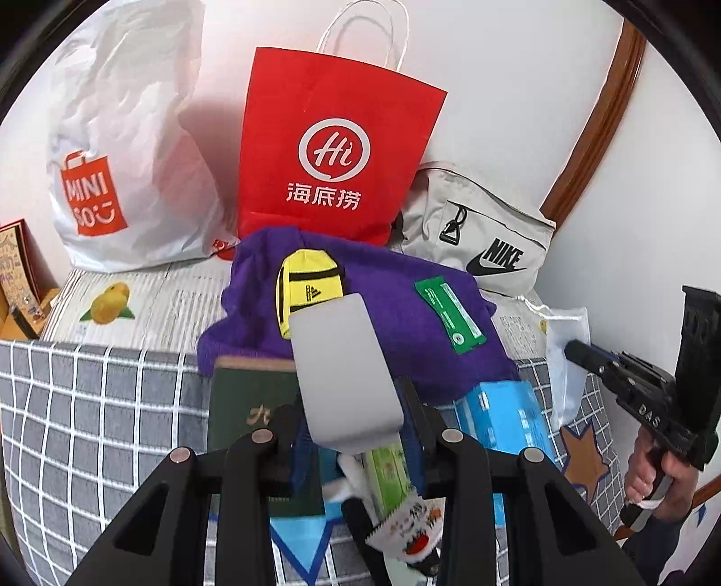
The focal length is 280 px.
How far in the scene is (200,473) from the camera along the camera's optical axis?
64 mm

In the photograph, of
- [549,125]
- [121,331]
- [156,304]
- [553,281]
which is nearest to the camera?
[121,331]

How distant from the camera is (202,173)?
0.863ft

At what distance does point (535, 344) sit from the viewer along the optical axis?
0.423 metres

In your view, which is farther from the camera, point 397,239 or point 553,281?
point 553,281

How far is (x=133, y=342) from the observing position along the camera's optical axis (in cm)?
22.4

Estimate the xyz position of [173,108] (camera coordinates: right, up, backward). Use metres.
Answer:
(-0.170, 0.190, -0.161)

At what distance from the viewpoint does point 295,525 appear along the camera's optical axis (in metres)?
0.177

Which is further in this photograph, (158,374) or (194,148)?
(194,148)

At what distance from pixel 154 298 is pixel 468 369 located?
402 millimetres

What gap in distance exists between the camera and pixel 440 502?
174 millimetres

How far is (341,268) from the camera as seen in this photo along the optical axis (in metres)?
0.327

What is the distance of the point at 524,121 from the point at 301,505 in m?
0.694

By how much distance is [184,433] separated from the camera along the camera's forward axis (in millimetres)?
188

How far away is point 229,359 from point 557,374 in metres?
0.271

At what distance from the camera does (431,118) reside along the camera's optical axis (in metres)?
0.269

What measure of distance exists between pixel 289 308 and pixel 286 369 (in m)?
0.104

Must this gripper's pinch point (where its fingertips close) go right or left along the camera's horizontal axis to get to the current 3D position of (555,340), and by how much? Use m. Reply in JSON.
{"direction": "right", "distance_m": 0.167}

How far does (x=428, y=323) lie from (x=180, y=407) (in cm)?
31.2

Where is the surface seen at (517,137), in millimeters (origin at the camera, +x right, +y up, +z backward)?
(341, 371, -422)

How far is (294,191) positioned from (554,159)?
626mm

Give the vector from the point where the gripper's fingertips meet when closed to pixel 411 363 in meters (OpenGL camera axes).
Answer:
(0.064, -0.024, -0.184)

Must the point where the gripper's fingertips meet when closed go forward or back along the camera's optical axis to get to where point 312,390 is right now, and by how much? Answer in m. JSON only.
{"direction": "back", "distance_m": 0.042}

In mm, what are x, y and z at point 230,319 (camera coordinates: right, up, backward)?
(-112, -6, -228)

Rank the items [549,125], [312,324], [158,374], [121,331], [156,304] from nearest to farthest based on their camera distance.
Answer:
[312,324], [158,374], [121,331], [156,304], [549,125]

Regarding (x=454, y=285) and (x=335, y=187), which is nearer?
(x=335, y=187)

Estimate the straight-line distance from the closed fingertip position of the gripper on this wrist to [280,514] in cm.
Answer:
10.4
